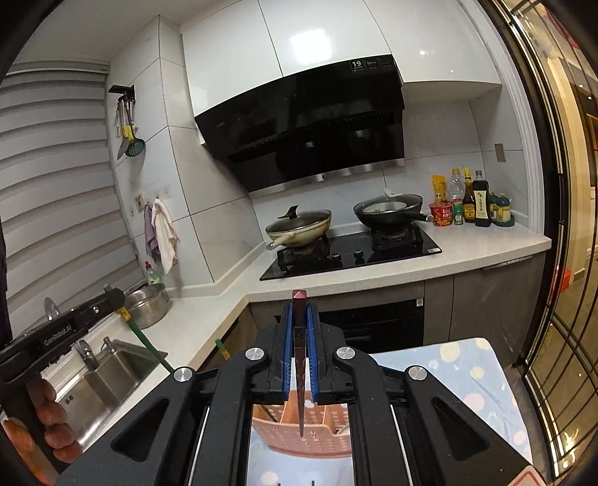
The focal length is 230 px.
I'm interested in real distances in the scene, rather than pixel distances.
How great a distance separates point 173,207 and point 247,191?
529 millimetres

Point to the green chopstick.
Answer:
[149,345]

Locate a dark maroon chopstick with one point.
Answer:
(299, 374)

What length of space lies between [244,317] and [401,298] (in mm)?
593

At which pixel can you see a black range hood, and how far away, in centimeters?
(310, 123), 86.5 centimeters

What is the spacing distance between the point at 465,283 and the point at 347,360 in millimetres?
849

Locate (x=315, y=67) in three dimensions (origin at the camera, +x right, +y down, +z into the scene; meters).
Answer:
(0.057, -0.715, 0.692)

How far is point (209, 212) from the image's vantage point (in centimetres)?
96.5

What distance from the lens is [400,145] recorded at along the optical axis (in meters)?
0.982

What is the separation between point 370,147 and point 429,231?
1.635ft

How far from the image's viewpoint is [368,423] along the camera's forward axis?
4.5cm

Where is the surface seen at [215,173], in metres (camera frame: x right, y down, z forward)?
(-0.420, -0.381, 1.040)

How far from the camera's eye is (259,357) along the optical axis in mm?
74

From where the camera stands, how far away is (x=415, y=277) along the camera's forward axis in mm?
713

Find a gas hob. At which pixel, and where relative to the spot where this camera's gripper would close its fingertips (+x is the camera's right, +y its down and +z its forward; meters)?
(351,254), offset (0.216, -0.022, 0.847)

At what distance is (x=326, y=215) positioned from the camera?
1.037m

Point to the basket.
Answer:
(299, 433)

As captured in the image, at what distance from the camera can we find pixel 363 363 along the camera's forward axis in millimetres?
70

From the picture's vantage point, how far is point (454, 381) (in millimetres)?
341

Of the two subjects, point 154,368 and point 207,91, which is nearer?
point 154,368

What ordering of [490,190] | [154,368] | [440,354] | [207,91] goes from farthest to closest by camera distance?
[490,190] > [207,91] > [154,368] > [440,354]

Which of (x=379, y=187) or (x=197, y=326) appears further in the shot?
(x=379, y=187)
